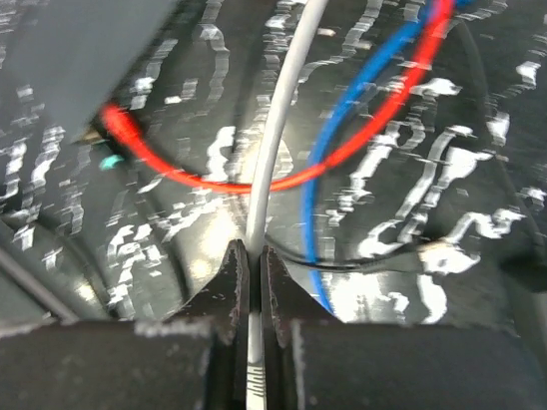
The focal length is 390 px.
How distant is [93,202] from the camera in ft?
1.111

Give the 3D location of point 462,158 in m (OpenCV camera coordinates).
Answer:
(0.117, -0.029, 0.243)

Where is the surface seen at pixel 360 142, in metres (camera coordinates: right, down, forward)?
(0.053, -0.038, 0.238)

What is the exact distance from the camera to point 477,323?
0.812ft

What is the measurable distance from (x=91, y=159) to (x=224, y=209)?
135 mm

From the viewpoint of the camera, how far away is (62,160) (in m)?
0.347

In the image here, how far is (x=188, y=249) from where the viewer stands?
0.311 m

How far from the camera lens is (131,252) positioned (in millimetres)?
330

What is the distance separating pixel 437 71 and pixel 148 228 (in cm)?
24.4

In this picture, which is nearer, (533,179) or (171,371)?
(171,371)

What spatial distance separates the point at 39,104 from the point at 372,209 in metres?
0.310

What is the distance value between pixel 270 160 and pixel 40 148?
0.319m

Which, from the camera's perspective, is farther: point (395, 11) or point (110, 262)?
point (110, 262)

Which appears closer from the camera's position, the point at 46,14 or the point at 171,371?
the point at 171,371

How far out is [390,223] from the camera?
26.0 centimetres

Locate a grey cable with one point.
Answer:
[280, 105]

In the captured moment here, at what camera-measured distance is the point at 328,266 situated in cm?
27.4

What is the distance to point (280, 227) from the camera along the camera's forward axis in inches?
11.21
